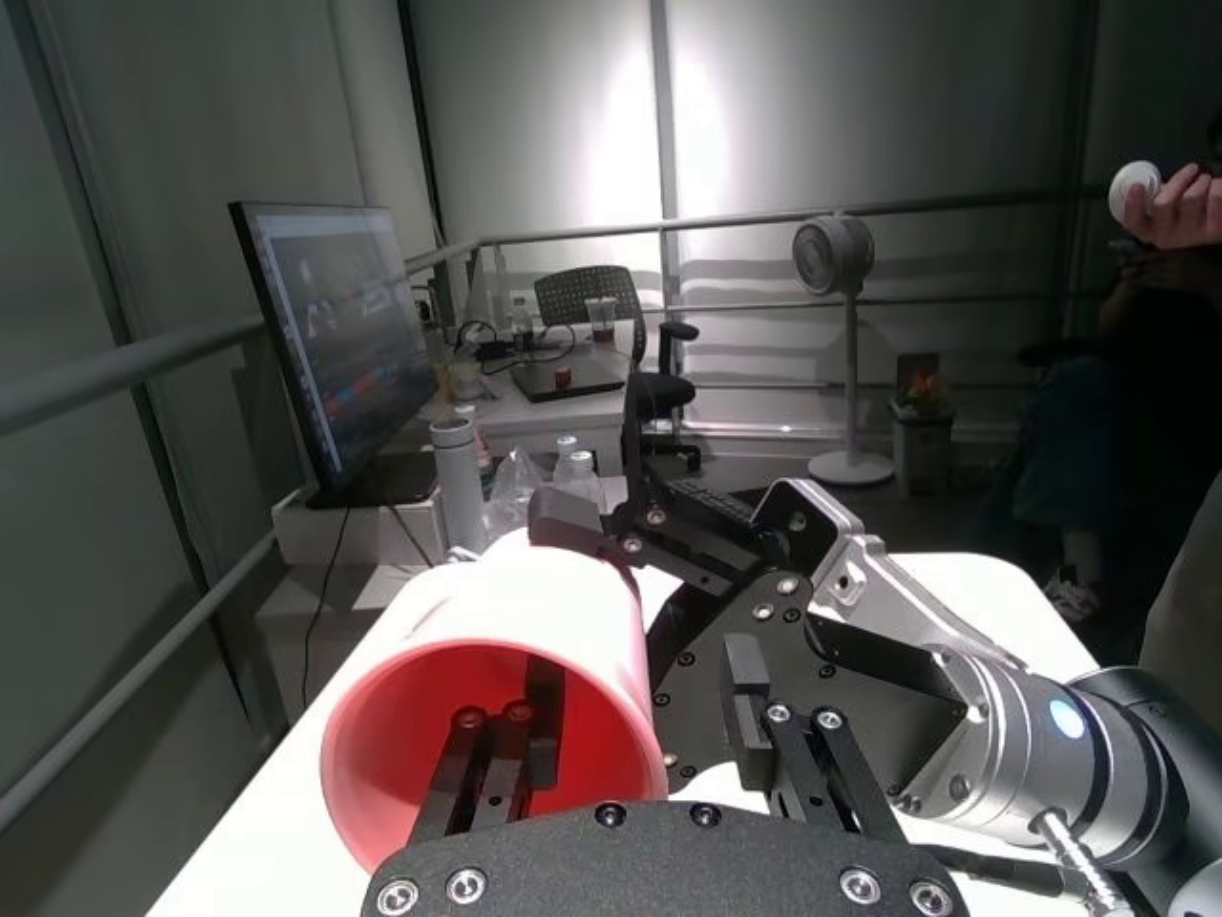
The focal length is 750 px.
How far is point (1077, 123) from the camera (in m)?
2.776
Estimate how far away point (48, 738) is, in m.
0.979
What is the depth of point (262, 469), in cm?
128.6
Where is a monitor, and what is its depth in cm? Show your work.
Pixel: (333, 287)
Edges: (308, 207), (383, 441)
Size in the image = sqrt((383 - 308)^2 + (441 - 207)^2) = 246 px
Actual size ≈ 36.0 cm
Depth = focal length * actual size / size in the image = 750 * 36.0 / 246 = 109.8 cm
